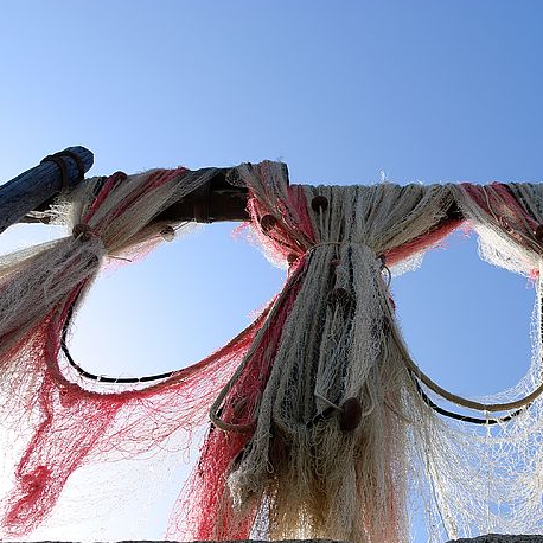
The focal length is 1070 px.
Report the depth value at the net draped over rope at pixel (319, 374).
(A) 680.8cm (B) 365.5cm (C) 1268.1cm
(B) 365.5cm
